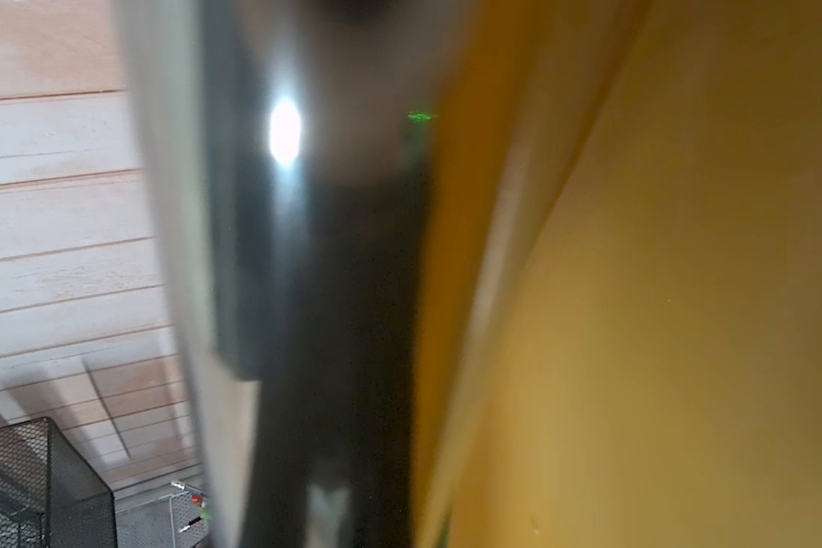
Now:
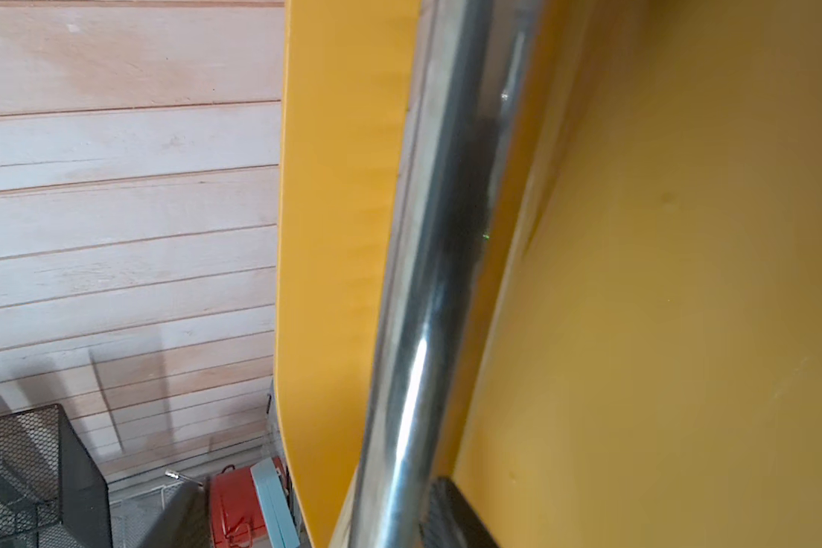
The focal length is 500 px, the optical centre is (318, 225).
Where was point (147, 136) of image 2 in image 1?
[120, 124]
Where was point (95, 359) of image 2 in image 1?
[90, 367]
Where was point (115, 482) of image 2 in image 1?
[123, 490]
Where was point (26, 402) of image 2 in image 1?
[21, 412]
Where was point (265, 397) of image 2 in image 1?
hidden
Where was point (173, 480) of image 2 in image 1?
[178, 490]
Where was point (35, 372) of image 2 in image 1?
[26, 382]
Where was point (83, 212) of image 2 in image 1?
[57, 211]
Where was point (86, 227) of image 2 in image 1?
[62, 228]
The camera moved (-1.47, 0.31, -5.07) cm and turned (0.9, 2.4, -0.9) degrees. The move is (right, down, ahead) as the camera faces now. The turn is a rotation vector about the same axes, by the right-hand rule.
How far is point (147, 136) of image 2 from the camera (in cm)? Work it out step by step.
In image 1: (120, 124)
Lens distortion: small
Without the rotation = (120, 124) rotated by (-0.9, -2.4, 0.9) degrees = (98, 127)
Shift in x = 98 - 147 = -49 px
Pixels from centre = 98 - 318 = -220 px
Depth = (focal length * move right - pixels from centre * move ahead) / shift = (500 * (-1.47) - (-220) * (-5.07)) / (-49) = (-735 - 1115.4) / (-49) = -1850.4 / (-49) = 37.8 cm
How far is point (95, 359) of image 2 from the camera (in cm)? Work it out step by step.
In image 1: (90, 367)
Lens distortion: small, but non-square pixels can throw off triangulation
Depth: about 58.9 cm
